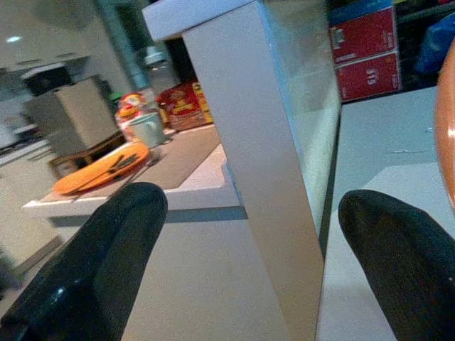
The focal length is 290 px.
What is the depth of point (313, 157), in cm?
40.0
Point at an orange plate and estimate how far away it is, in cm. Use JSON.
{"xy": [122, 160], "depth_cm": 75.9}
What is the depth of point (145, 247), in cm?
8.5
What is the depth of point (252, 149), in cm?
35.7
